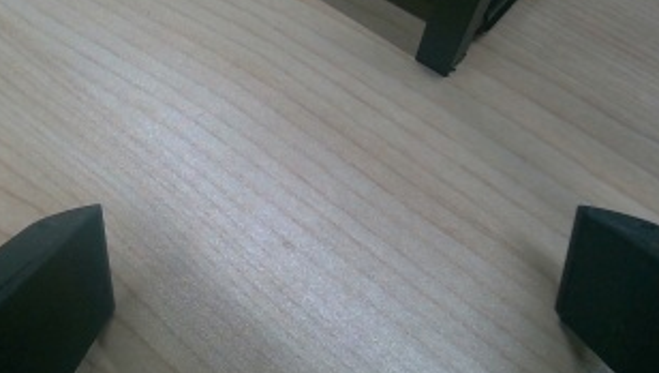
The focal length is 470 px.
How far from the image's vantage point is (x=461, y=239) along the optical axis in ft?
0.299

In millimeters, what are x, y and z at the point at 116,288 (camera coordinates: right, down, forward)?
(-40, 19, 83)

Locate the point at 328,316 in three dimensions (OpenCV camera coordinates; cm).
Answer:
(0.0, 2.3, 8.3)

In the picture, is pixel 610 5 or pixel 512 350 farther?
pixel 610 5

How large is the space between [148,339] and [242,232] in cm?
2.6

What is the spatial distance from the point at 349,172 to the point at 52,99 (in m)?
0.071

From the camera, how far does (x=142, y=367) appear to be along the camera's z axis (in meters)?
0.077

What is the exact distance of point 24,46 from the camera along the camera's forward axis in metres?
0.112

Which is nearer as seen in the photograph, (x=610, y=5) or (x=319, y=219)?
(x=319, y=219)

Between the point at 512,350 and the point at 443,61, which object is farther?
the point at 443,61

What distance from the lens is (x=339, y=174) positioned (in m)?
0.096

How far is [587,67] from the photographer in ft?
0.370

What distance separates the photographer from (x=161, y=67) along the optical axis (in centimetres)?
10.9

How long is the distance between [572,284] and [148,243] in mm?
74

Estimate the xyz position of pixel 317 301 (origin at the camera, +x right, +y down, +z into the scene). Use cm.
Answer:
(-0.2, 2.1, 8.4)

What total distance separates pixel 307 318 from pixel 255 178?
0.031 meters

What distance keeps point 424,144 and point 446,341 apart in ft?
0.132

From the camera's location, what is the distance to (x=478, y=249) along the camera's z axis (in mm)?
90

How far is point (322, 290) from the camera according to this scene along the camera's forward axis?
0.085 m

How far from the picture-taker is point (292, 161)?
9.8 cm

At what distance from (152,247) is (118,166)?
0.021 m
